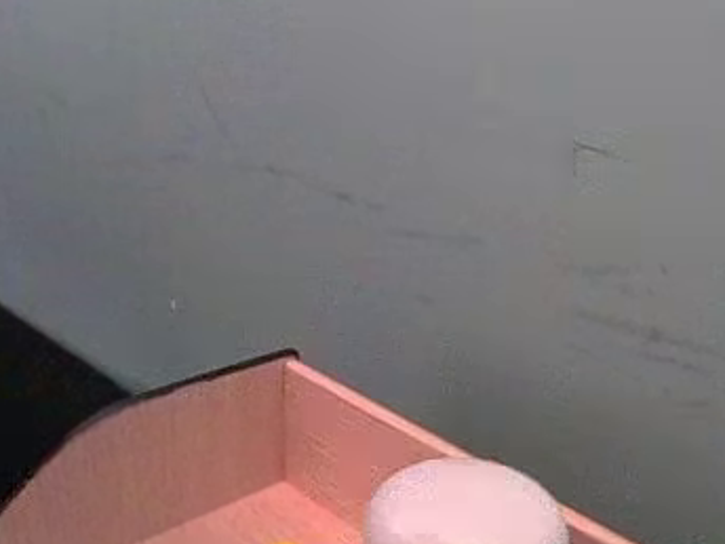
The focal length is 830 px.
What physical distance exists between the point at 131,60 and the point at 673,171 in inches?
13.32

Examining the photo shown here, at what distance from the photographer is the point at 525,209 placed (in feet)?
1.049

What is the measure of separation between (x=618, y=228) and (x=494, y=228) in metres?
0.056

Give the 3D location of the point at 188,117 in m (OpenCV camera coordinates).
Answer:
(-0.093, -0.083, 0.472)

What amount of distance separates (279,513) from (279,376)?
0.053 metres

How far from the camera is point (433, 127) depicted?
1.133 ft

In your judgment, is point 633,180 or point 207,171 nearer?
point 633,180

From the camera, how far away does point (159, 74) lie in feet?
1.590

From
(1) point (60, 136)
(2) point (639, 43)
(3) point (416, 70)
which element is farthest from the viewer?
(1) point (60, 136)

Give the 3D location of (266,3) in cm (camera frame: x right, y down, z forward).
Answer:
(-4.3, -12.3, 40.4)

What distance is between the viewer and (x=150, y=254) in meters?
0.539

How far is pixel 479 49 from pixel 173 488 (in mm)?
199

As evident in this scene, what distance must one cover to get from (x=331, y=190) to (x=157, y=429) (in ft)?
0.504

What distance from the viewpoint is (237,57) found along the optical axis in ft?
1.409

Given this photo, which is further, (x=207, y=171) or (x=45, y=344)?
(x=45, y=344)

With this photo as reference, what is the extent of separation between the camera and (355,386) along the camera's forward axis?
0.420 metres

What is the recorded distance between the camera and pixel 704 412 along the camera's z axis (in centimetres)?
28.0

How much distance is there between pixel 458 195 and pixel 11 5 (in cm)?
39.8

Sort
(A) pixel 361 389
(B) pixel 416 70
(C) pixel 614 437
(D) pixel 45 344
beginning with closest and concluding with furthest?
(C) pixel 614 437
(B) pixel 416 70
(A) pixel 361 389
(D) pixel 45 344

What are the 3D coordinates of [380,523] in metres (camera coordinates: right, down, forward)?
(0.003, 0.042, 0.135)

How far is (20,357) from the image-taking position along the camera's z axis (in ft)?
2.086

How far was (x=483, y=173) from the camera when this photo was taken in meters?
0.331

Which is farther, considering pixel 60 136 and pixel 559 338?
pixel 60 136
